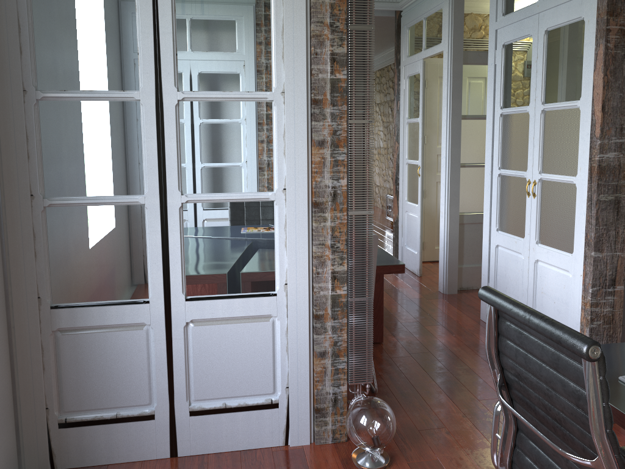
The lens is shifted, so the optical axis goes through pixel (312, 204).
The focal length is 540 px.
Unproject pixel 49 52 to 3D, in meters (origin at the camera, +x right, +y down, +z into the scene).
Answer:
(-1.05, -0.61, 2.16)

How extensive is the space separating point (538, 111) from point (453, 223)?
1634 millimetres

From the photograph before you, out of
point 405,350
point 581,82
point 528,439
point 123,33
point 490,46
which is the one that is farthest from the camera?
point 490,46

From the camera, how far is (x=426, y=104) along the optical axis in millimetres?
5976

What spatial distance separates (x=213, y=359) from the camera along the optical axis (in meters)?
2.41

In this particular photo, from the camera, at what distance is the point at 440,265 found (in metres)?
4.96

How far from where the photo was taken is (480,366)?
3.36m

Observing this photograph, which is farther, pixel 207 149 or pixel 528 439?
pixel 207 149

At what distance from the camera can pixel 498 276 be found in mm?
3987

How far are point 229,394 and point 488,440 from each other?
4.04 feet

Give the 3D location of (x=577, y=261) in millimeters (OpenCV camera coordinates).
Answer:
(1510, 323, 3077)

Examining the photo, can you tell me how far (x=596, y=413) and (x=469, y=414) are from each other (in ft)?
6.13

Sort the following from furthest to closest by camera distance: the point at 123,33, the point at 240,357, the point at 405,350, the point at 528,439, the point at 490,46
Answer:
1. the point at 490,46
2. the point at 405,350
3. the point at 240,357
4. the point at 123,33
5. the point at 528,439

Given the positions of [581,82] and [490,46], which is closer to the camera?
[581,82]

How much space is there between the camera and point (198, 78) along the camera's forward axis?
7.43 ft

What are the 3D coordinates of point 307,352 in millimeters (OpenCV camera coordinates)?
(-24, 673, 2463)

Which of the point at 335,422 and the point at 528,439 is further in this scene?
the point at 335,422

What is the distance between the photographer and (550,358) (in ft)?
3.95

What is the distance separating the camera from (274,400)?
247 centimetres

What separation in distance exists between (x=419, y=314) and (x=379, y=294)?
0.81m

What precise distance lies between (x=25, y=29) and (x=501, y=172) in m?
3.08

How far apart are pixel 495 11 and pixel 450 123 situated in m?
1.10

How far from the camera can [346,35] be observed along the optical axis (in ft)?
7.60
